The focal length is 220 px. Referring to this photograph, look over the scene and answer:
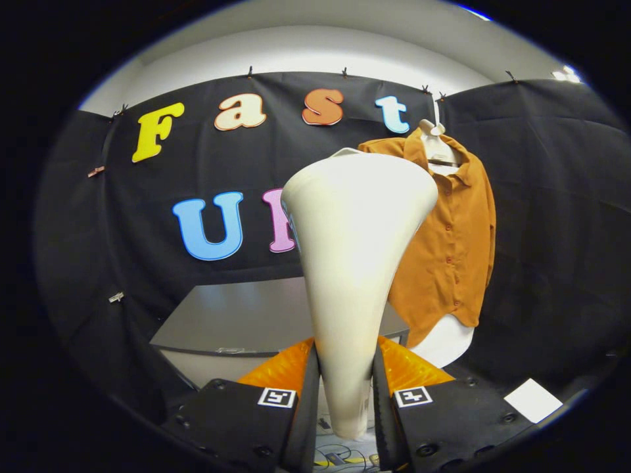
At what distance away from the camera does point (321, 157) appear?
2.991 ft

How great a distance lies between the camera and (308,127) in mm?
866

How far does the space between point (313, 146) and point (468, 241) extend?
0.763 meters

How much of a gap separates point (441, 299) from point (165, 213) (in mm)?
1073

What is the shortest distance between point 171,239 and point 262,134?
2.122ft

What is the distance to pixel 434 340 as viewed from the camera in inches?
19.27

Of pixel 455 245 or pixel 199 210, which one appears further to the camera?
pixel 199 210

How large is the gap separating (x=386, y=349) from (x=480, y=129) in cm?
132.4

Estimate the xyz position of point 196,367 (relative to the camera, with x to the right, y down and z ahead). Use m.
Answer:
(-0.251, 0.287, 0.298)

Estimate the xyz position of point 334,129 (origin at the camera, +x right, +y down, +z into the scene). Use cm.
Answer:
(6.9, -58.4, 90.0)

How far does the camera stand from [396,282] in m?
0.444

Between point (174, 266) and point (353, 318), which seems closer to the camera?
point (353, 318)

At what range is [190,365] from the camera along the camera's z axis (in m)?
0.295

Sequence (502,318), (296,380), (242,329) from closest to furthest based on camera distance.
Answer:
(296,380), (242,329), (502,318)

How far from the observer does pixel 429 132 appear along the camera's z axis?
42.4 cm

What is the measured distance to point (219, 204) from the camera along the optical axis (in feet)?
2.731

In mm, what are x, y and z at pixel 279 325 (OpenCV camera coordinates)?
(-78, 200, 391)

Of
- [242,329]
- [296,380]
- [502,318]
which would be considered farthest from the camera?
[502,318]

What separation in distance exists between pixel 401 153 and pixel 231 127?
2.440 feet

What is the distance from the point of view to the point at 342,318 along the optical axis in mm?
103

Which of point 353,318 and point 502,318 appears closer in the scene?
point 353,318

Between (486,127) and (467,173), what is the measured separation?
77.3 cm

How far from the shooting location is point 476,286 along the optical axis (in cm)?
46.5
